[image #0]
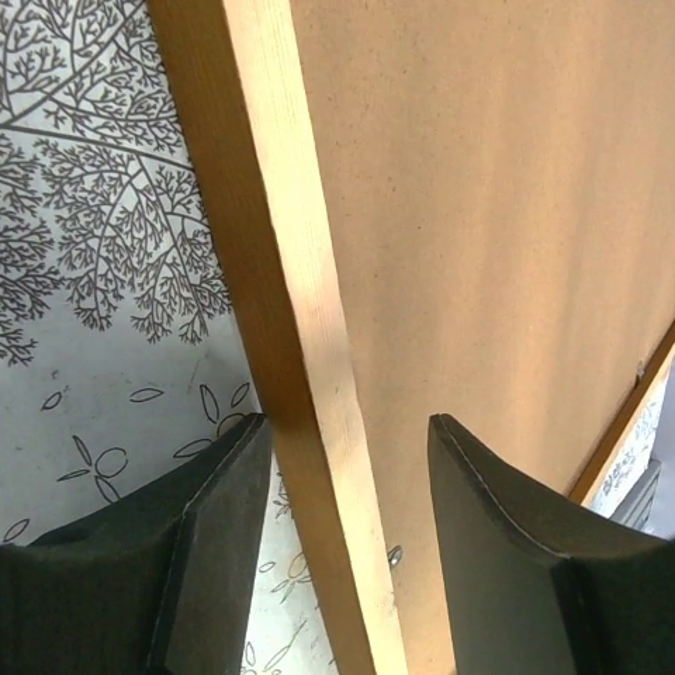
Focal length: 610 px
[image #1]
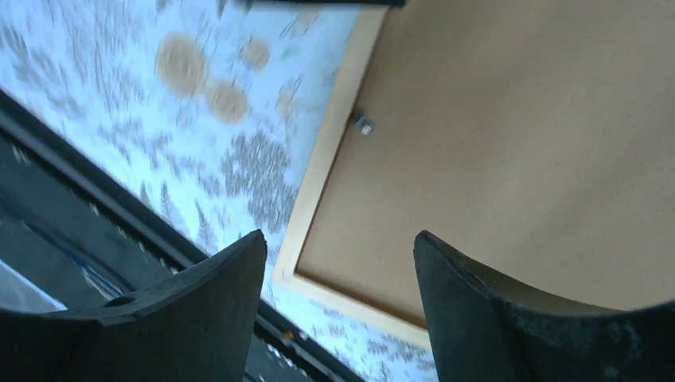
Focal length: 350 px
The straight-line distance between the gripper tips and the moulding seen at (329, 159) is 101 millimeters.
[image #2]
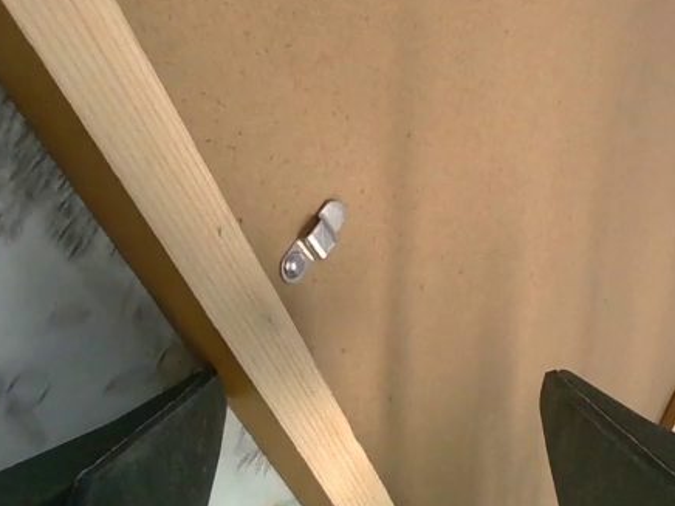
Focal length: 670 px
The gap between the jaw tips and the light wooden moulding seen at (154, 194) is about 64 millimeters.
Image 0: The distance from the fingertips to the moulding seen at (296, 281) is 43 millimeters.
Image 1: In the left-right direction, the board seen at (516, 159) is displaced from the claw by 112 millimeters right.
